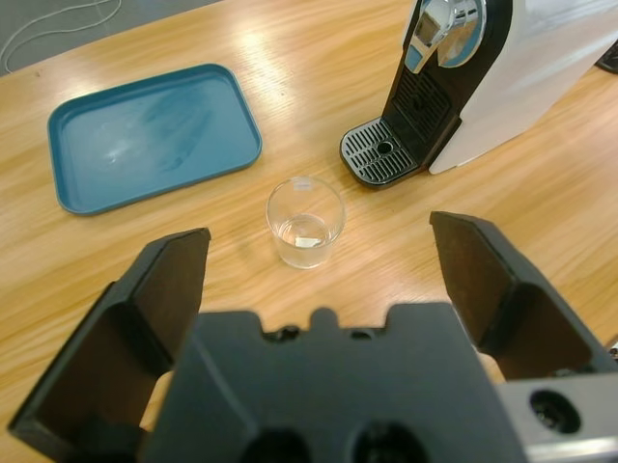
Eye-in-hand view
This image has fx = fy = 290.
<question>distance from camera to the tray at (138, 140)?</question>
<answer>The z-distance from the camera to the tray at (138, 140) is 35.6 centimeters.</answer>
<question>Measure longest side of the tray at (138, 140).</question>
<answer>The longest visible dimension of the tray at (138, 140) is 24.1 centimeters.</answer>
